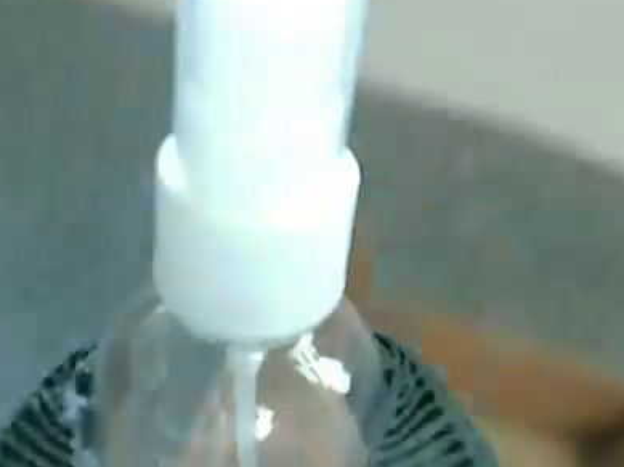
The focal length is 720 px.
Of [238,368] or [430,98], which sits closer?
[238,368]

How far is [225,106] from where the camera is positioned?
8.6 centimetres

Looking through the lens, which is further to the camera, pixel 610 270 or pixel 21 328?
pixel 610 270

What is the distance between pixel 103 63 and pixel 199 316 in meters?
0.346

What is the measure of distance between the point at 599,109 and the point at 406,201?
0.112m

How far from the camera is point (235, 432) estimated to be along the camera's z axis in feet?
0.332

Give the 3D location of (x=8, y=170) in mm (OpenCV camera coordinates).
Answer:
(-154, -32, 357)

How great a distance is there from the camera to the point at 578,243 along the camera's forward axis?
35.9 centimetres

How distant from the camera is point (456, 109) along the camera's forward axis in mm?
410

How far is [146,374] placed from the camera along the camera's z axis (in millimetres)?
103

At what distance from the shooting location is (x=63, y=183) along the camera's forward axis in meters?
0.356

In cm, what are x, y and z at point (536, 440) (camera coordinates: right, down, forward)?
(8.8, 8.2, 29.7)

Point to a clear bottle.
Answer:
(220, 443)

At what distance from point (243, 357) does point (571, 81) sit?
12.90 inches

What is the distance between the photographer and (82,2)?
0.440m

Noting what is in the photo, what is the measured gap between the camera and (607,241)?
361 millimetres

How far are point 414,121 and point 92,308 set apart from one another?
0.201 metres

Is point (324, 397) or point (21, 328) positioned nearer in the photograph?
point (324, 397)
